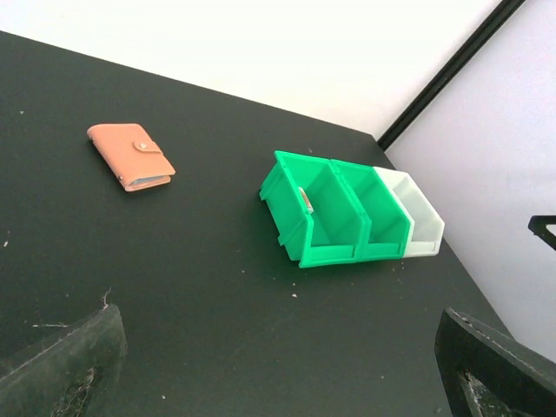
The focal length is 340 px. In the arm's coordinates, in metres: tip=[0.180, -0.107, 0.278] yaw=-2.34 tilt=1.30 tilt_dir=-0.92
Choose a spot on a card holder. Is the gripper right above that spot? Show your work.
Card holder: at (135, 160)
Spot straight below the gripper: below the picture
Error right in the picture ≈ -0.089 m
Error up in the picture ≈ 0.327 m
Picture right, in the arm's axes = (cos(yaw), sin(yaw)) = (cos(-2.34), sin(-2.34)) = (-0.696, -0.718)
Picture up, in the arm's axes = (-sin(yaw), cos(yaw)) = (0.718, -0.696)
Move = error right · picture right + error up · picture up = -0.089 · (-0.696, -0.718) + 0.327 · (0.718, -0.696) = (0.297, -0.164) m
Target = tip + move = (0.180, -0.107) + (0.297, -0.164) = (0.477, -0.271) m
Length of the move = √(0.297² + (-0.164)²) = 0.339 m
Lined up (within 0.02 m)? 0.339 ≥ 0.02, so no
